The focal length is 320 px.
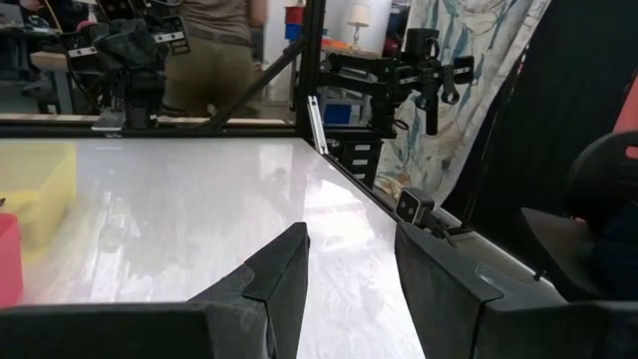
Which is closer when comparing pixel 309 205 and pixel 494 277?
pixel 494 277

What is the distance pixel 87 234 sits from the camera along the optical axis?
0.35 metres

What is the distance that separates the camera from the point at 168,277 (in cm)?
31.2

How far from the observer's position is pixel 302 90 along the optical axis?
30.64 inches

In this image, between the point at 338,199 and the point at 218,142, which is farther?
the point at 218,142

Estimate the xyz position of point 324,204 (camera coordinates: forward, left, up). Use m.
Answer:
(0.502, -0.004, -0.032)

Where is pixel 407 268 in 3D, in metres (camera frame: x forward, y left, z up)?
(0.094, -0.025, -0.025)

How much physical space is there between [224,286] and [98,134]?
71.3cm

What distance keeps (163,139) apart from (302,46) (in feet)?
1.19

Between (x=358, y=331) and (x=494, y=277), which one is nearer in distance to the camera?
(x=494, y=277)

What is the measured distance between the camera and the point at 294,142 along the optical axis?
79.1 centimetres

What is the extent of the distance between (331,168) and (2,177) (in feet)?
1.63

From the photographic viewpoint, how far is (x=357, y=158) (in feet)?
3.30

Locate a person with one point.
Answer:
[214,60]

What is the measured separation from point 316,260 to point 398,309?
0.341 ft

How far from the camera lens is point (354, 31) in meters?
2.97

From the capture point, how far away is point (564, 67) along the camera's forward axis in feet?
5.72

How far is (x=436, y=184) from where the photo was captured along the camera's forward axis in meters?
2.31
